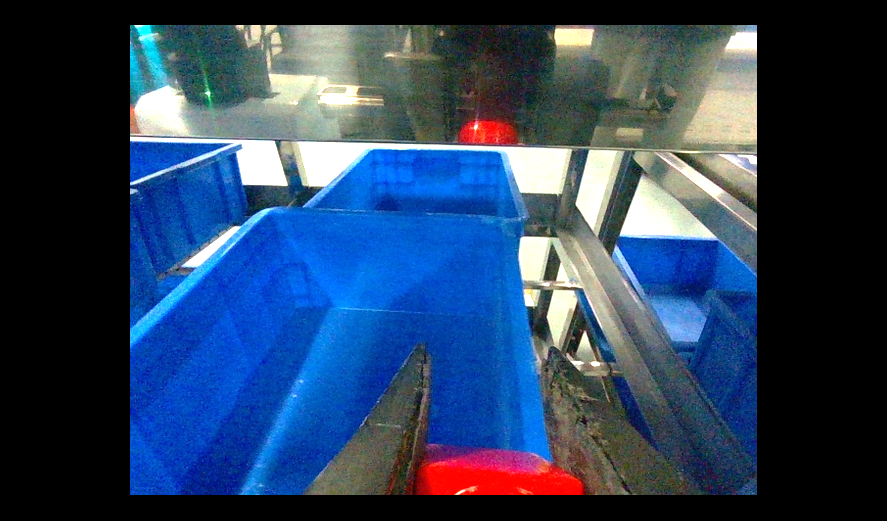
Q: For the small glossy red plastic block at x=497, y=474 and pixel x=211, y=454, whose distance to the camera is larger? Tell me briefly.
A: Pixel x=211, y=454 is the farther one.
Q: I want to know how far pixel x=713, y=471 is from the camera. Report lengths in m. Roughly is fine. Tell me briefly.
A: I'd estimate 0.39 metres.
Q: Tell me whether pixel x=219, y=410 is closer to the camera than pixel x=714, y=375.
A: Yes.
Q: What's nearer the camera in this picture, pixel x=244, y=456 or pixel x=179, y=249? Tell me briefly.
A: Pixel x=244, y=456 is closest.
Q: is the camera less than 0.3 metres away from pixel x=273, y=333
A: No.
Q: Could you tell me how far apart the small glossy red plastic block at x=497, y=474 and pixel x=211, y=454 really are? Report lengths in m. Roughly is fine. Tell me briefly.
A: Just about 0.45 metres.
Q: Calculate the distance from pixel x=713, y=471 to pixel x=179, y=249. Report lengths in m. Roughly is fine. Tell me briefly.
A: 0.90 metres or so.
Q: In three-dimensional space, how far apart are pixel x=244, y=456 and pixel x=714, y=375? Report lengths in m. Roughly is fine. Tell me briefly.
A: It comes to 0.69 metres.
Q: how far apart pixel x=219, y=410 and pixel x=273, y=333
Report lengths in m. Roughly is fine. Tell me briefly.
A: Just about 0.13 metres.
